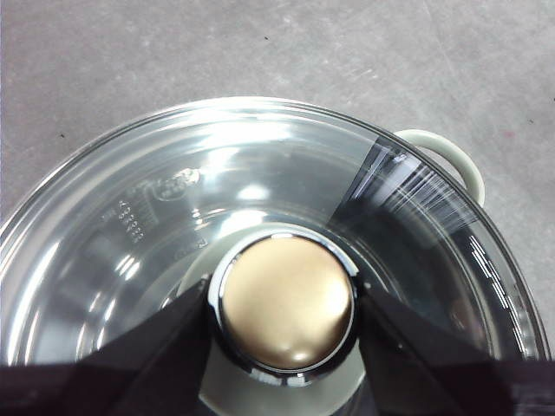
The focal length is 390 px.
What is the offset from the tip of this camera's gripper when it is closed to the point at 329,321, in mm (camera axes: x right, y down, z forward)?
(12, 3, -27)

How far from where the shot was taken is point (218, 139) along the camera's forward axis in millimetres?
184

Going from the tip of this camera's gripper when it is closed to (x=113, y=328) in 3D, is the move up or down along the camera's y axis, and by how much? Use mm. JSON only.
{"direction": "down", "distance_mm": 30}

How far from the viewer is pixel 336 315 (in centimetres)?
10.7

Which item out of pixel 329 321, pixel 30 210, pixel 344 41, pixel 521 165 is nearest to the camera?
pixel 329 321

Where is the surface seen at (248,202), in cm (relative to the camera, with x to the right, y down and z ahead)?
(-1.8, -0.3, 19.8)

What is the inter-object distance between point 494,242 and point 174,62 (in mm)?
341

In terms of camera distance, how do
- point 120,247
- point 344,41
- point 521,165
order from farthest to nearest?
point 344,41 > point 521,165 > point 120,247

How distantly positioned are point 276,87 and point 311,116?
233 millimetres

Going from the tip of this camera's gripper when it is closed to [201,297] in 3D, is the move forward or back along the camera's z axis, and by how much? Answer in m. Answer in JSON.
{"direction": "back", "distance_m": 0.018}

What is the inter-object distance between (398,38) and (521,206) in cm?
23.0

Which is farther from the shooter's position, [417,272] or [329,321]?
[417,272]

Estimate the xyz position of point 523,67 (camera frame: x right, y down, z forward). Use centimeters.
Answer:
(28.3, -16.7, 46.7)

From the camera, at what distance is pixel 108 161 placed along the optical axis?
0.17 metres

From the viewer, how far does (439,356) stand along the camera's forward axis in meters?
0.08

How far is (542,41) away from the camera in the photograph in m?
0.49

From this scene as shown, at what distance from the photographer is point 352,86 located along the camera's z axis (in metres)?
0.42

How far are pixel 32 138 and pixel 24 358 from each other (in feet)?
0.82

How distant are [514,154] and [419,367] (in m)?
0.40

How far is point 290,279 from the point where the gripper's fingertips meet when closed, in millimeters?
25

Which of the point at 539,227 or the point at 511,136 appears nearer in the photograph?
the point at 539,227

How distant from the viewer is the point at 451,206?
18.2 cm

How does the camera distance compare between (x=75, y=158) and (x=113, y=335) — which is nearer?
(x=75, y=158)

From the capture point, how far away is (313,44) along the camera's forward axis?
43.5 cm

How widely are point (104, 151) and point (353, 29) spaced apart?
1.216 ft

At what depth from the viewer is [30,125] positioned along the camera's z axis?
348 millimetres

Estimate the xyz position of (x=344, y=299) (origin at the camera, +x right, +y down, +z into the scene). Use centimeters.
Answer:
(1.7, 2.5, 10.9)
